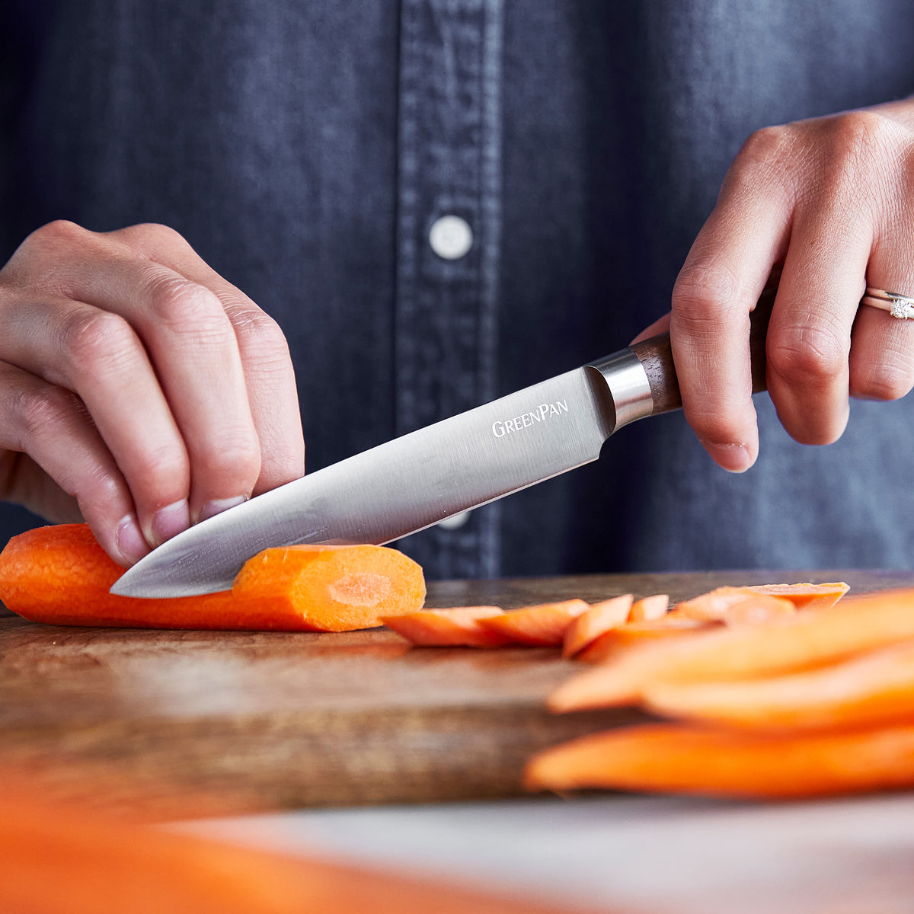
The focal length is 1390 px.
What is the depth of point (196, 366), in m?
0.292
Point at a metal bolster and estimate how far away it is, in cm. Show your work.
Pixel: (626, 385)
Edges: (614, 353), (637, 417)
Apparent size = √((637 - 614)² + (417 - 353)²) = 68 px
Real size ≈ 1.6 cm
Distance = focal length · real size / apparent size = 1390 · 1.6 / 68 = 32.7 cm
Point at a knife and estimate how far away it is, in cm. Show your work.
Pixel: (431, 466)
Edges: (111, 589), (765, 333)
Apparent size = √((765 - 111)² + (589 - 333)²) = 702 px
Real size ≈ 16.0 cm
Distance = focal length · real size / apparent size = 1390 · 16.0 / 702 = 31.7 cm
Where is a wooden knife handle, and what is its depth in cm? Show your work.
Pixel: (667, 372)
Edges: (647, 379), (766, 330)
Apparent size = √((766 - 647)² + (379 - 330)²) = 129 px
Real size ≈ 3.0 cm
Distance = focal length · real size / apparent size = 1390 · 3.0 / 129 = 32.3 cm
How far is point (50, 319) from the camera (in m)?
0.305
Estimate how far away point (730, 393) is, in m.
0.322
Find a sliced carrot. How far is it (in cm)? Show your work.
Pixel: (333, 584)
Edges: (232, 584), (424, 586)
Apparent size = √((424 - 232)² + (586 - 584)²) = 192 px
Real size ≈ 4.2 cm
Distance = focal length · real size / apparent size = 1390 · 4.2 / 192 = 30.4 cm
